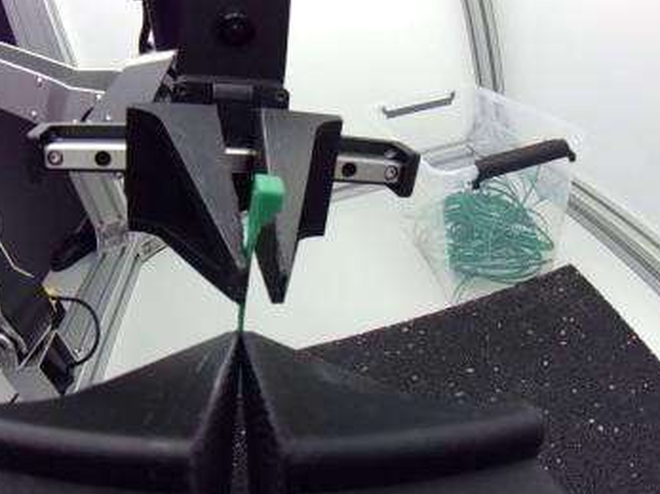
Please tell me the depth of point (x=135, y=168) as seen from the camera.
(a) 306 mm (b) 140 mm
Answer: b
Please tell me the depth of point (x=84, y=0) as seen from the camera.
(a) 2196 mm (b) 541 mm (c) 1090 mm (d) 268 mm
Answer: b
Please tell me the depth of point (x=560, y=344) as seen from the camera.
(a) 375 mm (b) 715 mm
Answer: a
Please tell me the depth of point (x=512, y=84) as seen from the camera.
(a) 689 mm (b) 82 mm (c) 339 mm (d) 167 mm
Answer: a
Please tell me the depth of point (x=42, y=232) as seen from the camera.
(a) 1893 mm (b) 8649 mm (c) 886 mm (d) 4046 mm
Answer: a
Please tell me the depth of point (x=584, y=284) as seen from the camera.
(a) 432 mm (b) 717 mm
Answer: a
